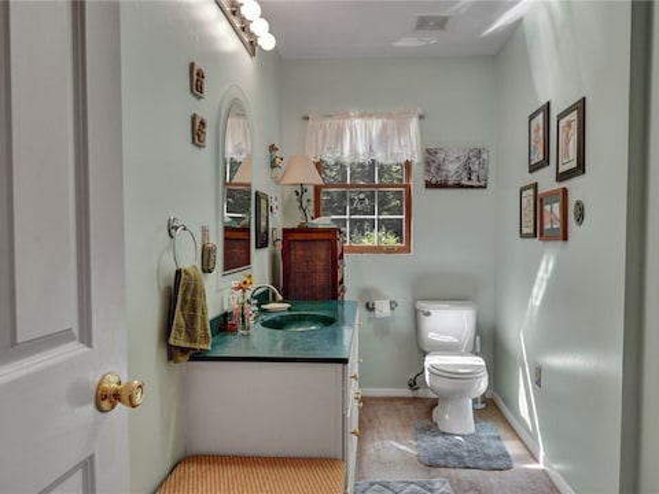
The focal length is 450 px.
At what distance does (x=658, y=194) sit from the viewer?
1452 mm

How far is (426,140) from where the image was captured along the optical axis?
339 centimetres

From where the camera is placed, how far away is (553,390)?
2240mm

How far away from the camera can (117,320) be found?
2.72 ft

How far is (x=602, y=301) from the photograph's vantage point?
5.72 feet

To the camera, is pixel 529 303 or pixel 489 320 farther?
pixel 489 320

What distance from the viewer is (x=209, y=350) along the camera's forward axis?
1.60 metres

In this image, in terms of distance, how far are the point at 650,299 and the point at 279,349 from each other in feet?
4.28

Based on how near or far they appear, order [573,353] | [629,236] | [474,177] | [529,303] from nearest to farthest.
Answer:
[629,236] < [573,353] < [529,303] < [474,177]

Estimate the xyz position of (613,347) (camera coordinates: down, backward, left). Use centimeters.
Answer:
(38, -165, -107)

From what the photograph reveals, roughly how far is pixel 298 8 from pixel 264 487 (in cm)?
247

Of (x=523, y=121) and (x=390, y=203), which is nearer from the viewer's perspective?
(x=523, y=121)

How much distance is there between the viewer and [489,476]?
2.32 metres

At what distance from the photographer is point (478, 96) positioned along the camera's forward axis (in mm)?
3341

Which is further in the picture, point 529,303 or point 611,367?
point 529,303

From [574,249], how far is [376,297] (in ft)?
5.48

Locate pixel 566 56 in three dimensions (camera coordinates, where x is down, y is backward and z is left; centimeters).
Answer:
(-90, -209, -113)

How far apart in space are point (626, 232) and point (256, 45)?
2.09 meters

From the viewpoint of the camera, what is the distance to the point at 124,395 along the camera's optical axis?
776 millimetres

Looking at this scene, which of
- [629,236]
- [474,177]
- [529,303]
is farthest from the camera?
[474,177]

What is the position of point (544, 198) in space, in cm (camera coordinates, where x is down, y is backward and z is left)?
(-26, -237, -116)

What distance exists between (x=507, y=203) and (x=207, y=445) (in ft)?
8.04

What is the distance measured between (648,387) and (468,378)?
119cm
